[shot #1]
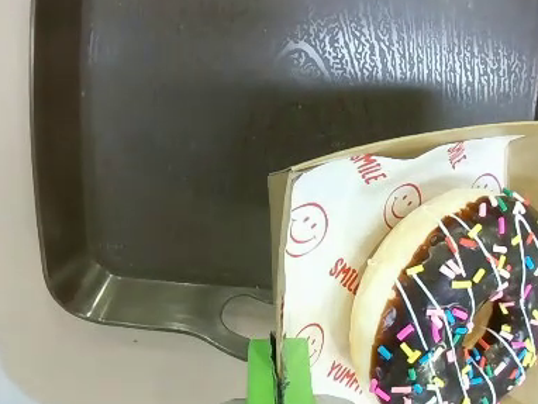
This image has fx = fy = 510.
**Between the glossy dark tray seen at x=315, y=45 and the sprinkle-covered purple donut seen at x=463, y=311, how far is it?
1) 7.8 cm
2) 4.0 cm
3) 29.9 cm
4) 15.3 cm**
4) 15.3 cm

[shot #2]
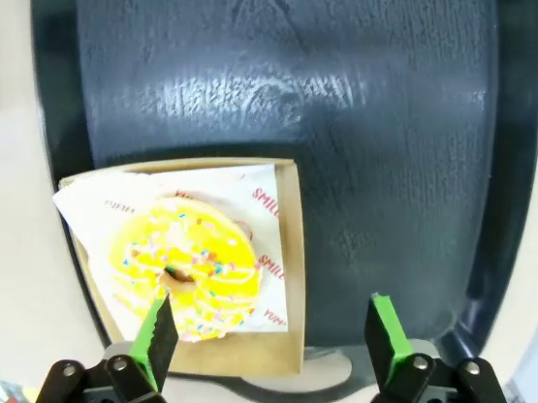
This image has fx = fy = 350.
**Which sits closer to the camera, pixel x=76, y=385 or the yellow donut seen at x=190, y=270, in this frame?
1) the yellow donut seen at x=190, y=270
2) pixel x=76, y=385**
2) pixel x=76, y=385

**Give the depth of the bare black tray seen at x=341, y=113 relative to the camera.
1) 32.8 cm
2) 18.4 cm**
2) 18.4 cm

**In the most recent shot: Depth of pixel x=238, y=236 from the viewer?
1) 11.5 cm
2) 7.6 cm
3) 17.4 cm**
3) 17.4 cm

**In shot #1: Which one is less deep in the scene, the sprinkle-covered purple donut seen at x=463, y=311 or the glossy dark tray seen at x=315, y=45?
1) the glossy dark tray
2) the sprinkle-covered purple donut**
2) the sprinkle-covered purple donut

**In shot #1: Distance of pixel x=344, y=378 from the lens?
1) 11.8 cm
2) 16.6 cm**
2) 16.6 cm

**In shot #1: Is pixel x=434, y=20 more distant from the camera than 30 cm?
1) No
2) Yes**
1) No

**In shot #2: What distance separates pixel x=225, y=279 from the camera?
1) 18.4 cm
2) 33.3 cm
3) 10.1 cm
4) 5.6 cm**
1) 18.4 cm

